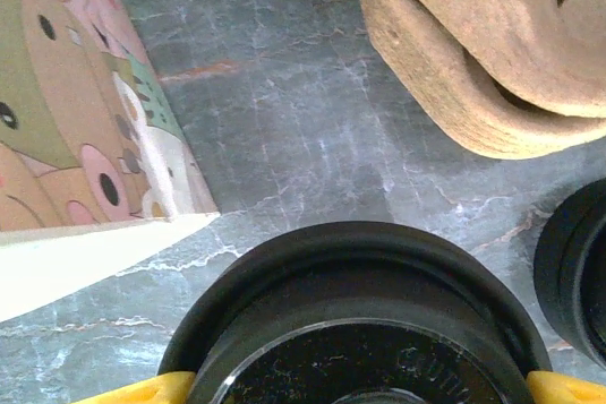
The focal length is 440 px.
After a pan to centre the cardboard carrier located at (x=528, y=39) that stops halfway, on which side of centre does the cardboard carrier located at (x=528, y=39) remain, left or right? right
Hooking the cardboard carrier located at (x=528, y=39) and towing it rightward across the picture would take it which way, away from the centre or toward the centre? away from the centre
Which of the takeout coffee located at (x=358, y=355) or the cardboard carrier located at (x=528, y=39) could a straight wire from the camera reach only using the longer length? the cardboard carrier
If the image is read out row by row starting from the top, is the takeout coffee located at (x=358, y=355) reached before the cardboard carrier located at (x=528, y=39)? no
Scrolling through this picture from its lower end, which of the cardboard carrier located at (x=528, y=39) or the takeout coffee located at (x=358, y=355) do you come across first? the takeout coffee
